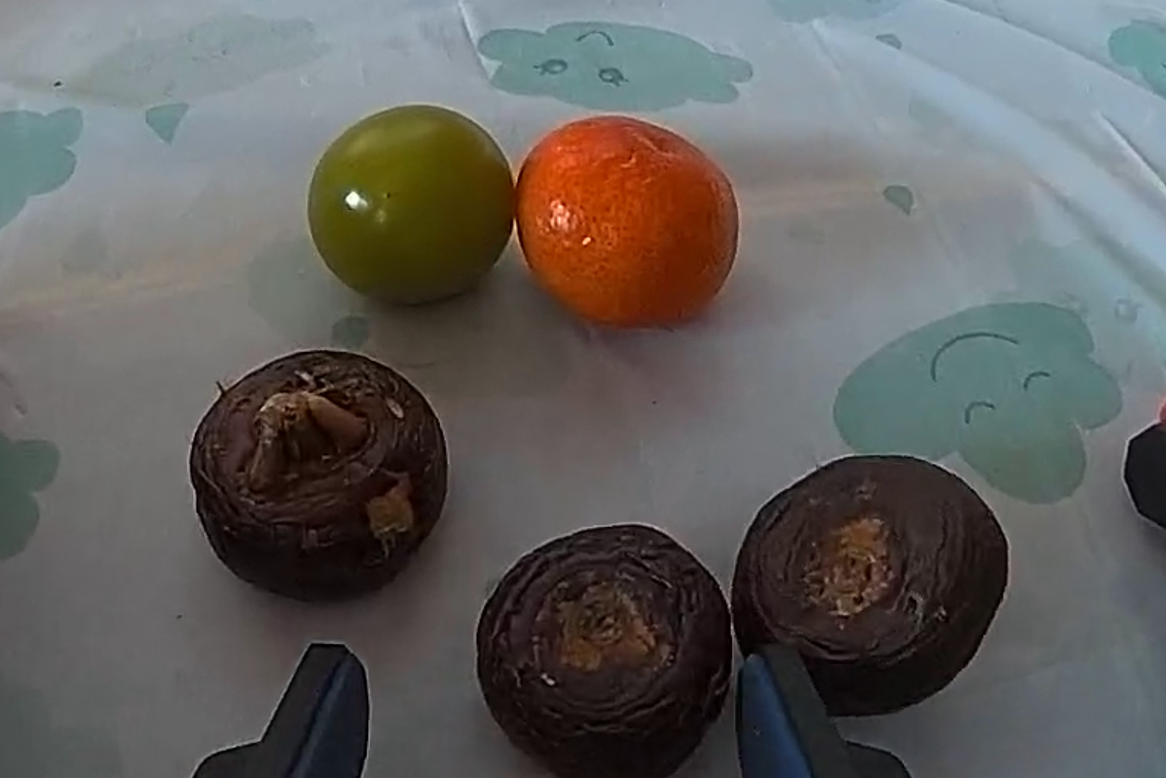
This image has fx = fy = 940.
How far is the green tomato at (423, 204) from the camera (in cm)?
16.5
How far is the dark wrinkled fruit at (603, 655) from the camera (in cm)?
12.4
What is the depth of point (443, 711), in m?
0.134
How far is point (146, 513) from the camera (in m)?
0.149
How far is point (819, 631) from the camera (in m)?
0.119
